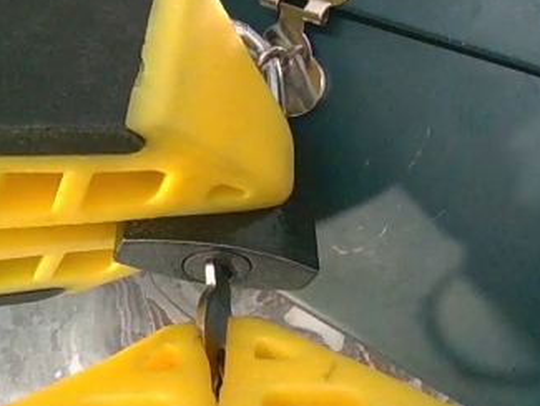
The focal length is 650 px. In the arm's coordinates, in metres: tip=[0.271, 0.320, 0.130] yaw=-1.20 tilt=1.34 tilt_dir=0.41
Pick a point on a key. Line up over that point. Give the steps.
Key: at (210, 313)
Going straight down, the gripper lands at: (218, 358)
Offset right in the picture: about 0.000 m
Offset up in the picture: about 0.002 m
Picture right, in the arm's axes = (cos(yaw), sin(yaw)) = (cos(-1.20), sin(-1.20)) = (0.362, -0.932)
Picture up, in the arm's axes = (-sin(yaw), cos(yaw)) = (0.932, 0.362)
Move = offset right * picture right + offset up * picture up = 0.000 * (0.362, -0.932) + 0.002 * (0.932, 0.362) = (0.002, 0.001) m
Goal = tip + move = (0.271, 0.320) + (0.002, 0.001) = (0.273, 0.321) m
Length of the move = sqrt(0.002^2 + 0.001^2) = 0.002 m
Lined up already (within 0.02 m)? 0.002 < 0.02, so yes
